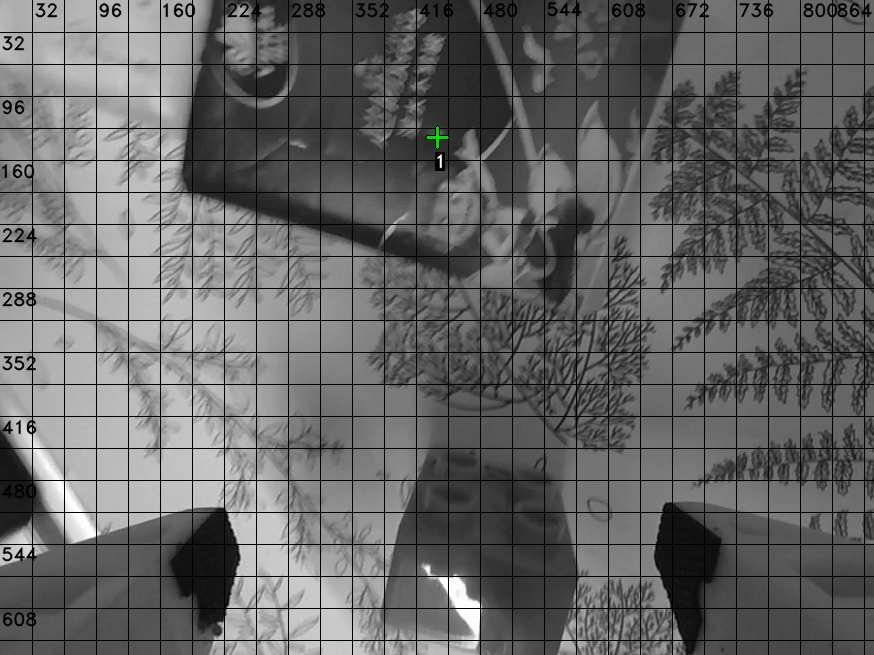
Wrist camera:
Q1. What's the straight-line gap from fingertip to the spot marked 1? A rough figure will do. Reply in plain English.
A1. The gap between the jaw tips and the spot marked 1 is about 66mm.

